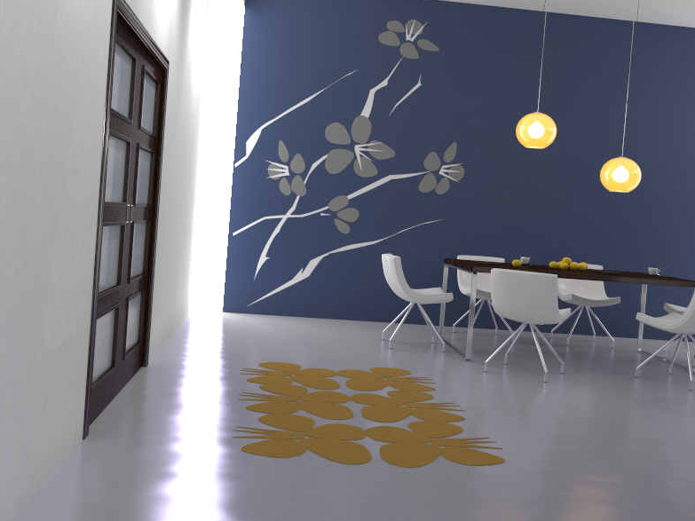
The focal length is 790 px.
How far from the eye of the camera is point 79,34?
303cm

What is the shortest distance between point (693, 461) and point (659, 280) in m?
2.85

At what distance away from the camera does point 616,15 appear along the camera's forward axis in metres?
8.39

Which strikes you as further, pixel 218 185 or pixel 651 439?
pixel 218 185

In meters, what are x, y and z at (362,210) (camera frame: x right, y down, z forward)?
(0.16, -0.53, 8.43)

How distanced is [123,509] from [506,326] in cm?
632

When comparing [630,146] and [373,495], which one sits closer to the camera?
[373,495]

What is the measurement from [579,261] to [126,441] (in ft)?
20.4

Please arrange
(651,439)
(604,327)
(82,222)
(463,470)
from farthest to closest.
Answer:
(604,327) > (651,439) > (463,470) > (82,222)

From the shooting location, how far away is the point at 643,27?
8571mm

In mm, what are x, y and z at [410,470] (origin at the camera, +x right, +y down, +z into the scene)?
(282, 938, 3533)

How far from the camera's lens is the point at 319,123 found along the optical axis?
8330mm

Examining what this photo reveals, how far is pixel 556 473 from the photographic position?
3649 millimetres

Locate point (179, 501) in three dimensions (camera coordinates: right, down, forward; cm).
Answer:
(-63, 90, 298)

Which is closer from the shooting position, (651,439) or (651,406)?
(651,439)

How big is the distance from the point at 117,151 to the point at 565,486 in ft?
8.93

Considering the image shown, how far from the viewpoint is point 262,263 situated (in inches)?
329

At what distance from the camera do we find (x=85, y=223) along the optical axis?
337 cm

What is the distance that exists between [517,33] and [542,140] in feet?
7.00

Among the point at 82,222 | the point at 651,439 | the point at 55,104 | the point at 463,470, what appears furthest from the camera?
the point at 651,439

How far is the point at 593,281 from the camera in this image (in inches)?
324

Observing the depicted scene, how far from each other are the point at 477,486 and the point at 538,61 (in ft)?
20.3

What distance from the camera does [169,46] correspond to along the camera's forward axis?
5.31 meters
